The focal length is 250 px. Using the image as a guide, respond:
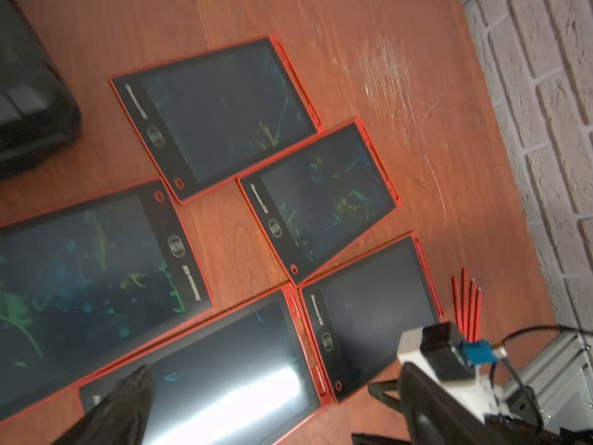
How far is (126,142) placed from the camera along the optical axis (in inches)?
9.79

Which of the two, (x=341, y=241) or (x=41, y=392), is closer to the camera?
(x=41, y=392)

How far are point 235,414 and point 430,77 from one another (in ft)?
1.938

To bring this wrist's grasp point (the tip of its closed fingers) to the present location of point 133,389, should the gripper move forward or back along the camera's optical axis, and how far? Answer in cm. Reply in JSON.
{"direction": "back", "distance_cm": 2.0}

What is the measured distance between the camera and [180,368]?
23.7cm

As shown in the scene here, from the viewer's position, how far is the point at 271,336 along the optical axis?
0.920 ft

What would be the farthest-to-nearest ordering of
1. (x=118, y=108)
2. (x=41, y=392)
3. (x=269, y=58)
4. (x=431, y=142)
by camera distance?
(x=431, y=142) → (x=269, y=58) → (x=118, y=108) → (x=41, y=392)

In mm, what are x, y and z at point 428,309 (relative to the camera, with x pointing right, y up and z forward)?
(200, -124, 391)

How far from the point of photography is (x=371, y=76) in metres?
0.420

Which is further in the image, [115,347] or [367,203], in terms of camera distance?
[367,203]

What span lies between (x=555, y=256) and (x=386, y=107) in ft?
1.550

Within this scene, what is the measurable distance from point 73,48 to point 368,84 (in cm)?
38.5

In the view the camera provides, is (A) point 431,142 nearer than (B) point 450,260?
No

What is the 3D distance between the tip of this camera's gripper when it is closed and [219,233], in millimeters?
203

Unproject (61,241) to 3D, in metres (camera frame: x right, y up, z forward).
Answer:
(-0.215, -0.016, 0.213)

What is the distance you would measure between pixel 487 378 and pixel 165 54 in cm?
44.9

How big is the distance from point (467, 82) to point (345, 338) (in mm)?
541

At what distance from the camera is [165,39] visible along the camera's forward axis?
283 mm

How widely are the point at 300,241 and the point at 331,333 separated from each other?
11.5 cm

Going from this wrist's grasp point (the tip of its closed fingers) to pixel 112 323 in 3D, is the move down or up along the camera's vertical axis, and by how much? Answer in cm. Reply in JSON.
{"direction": "down", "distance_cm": 3.6}

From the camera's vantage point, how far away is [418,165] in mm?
436

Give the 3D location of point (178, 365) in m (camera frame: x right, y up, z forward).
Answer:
(-0.117, -0.133, 0.237)

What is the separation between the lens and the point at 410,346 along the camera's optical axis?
0.224 m

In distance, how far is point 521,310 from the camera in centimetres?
49.7

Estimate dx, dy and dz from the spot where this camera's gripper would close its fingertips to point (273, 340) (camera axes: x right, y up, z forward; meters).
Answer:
(-0.021, -0.074, 0.187)

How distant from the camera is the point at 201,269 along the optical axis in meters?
0.259

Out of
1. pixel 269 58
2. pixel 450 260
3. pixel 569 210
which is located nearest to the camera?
pixel 269 58
